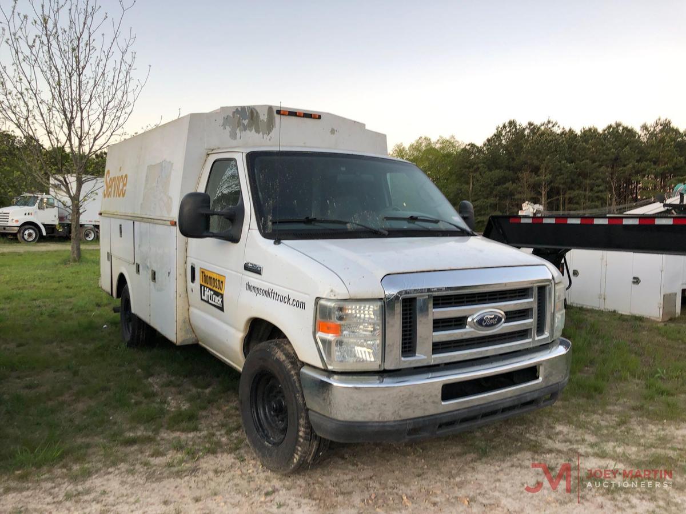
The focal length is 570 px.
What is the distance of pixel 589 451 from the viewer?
13.8 ft

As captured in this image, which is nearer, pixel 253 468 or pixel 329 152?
pixel 253 468

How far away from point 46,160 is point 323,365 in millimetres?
19312

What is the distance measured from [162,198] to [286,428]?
270 cm

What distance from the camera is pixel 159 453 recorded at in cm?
419

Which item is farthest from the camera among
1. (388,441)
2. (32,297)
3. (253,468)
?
(32,297)

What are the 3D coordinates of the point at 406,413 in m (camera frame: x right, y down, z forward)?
(0.36, 0.91, 3.26)

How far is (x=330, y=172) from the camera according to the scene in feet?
15.3

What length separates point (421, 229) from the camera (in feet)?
14.5

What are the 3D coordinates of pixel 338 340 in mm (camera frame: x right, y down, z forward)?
(-25, 479, 3260)

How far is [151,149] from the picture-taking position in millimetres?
5930

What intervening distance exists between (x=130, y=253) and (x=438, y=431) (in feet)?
15.0

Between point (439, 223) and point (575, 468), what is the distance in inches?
80.8

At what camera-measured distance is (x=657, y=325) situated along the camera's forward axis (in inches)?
334

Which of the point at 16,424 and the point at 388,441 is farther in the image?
the point at 16,424

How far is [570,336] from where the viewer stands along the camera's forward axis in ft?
24.4

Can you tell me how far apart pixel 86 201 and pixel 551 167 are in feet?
142

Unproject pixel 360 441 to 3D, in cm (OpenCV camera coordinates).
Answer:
(10, 106, 325)

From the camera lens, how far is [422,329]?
10.9ft

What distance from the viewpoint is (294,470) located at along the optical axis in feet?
12.0

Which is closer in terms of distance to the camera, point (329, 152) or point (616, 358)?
point (329, 152)

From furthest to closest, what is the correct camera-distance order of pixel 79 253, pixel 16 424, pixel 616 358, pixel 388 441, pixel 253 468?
pixel 79 253, pixel 616 358, pixel 16 424, pixel 253 468, pixel 388 441

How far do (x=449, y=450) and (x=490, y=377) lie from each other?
0.84m
